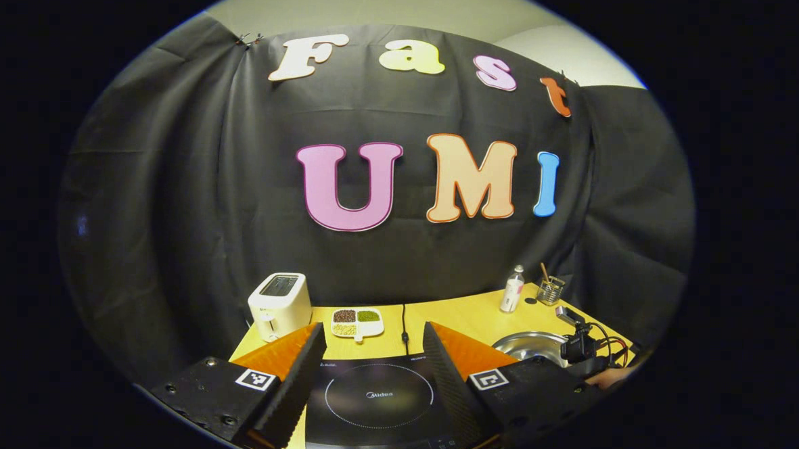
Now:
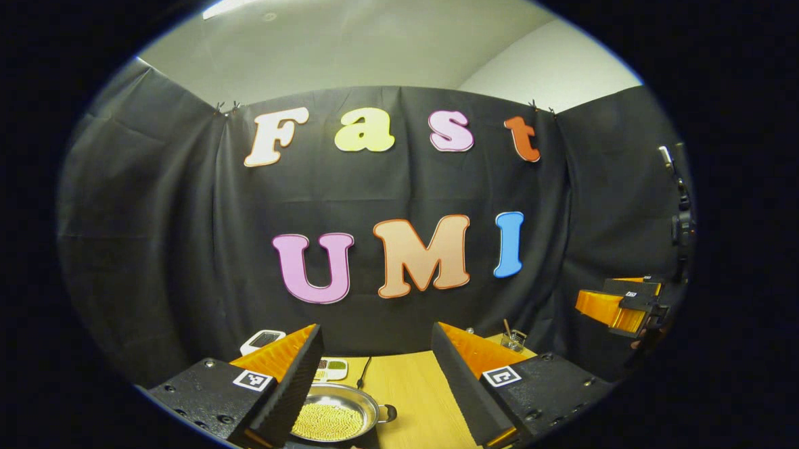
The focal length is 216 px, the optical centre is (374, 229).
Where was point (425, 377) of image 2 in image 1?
[473, 329]
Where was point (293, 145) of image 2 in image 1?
[330, 62]
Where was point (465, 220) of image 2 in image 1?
[512, 149]
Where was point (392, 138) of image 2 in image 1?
[441, 65]
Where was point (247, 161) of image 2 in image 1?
[272, 76]
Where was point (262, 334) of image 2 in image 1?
[274, 278]
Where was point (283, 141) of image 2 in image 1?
[319, 58]
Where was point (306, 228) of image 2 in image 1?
[344, 138]
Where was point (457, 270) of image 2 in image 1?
[504, 200]
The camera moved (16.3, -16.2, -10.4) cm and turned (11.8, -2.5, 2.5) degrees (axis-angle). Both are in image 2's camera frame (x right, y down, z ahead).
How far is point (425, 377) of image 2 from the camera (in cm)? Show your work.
Match in image 1: (473, 329)
Lens distortion: too large to triangulate
Estimated depth ≈ 55.9 cm
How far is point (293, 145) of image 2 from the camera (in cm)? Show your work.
Match in image 1: (330, 62)
Lens distortion: too large to triangulate
Estimated depth ≈ 72.2 cm
